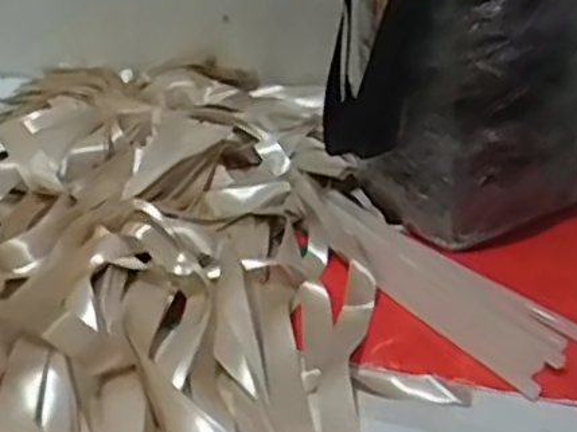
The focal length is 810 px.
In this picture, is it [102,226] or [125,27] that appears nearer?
[102,226]

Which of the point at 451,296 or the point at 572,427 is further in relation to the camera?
the point at 451,296

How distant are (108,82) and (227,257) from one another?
1.342 ft

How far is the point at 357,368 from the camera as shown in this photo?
0.607 m

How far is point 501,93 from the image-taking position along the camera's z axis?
2.214ft

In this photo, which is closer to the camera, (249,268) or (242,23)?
(249,268)

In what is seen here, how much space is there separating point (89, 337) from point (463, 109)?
1.187 ft

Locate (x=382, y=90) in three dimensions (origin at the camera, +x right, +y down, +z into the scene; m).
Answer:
(0.084, -0.112, 0.725)

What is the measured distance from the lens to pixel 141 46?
1.201 metres

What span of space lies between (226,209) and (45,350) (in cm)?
27.1

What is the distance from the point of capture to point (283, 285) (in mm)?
697

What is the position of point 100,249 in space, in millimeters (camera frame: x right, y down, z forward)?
(-165, 29, 708)

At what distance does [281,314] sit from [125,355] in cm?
13.8

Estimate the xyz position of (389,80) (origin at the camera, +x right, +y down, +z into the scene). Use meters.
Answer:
(0.089, -0.120, 0.715)

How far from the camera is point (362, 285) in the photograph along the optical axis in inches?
27.12

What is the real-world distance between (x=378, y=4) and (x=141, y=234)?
28.5 cm

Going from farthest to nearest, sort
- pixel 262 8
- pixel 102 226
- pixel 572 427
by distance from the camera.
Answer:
pixel 262 8 → pixel 102 226 → pixel 572 427

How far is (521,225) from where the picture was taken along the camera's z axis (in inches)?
29.83

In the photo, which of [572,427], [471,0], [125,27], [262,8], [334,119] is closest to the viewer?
[572,427]

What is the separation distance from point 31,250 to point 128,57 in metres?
0.560

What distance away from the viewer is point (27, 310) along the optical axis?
2.024ft

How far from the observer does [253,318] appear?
25.22 inches

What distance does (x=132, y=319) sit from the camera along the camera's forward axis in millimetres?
650
